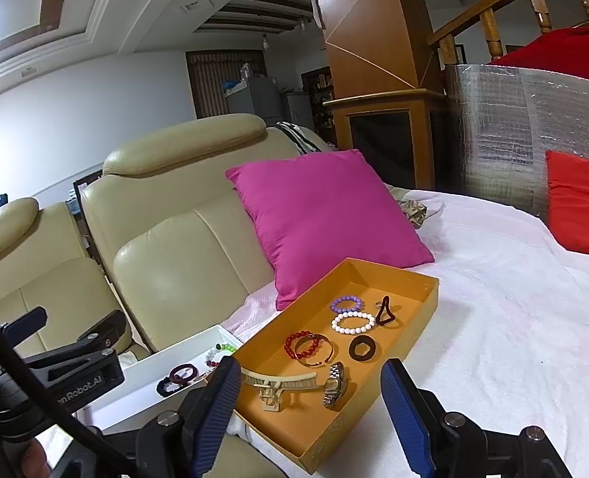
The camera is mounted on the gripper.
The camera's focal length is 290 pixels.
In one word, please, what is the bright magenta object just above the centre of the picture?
Pillow
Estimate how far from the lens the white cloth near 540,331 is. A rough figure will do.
0.34 m
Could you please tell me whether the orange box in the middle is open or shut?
The orange box is open.
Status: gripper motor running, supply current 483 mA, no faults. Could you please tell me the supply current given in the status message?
It is 483 mA.
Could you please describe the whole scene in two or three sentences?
A gripper with dark fingers is in the foreground of a living room with beige padded seats and a white sheet. An orange box and a white tray hold bracelets and other small accessories, with a bright pink pillow just behind them. Wooden furniture and a stair railing can be seen in the background.
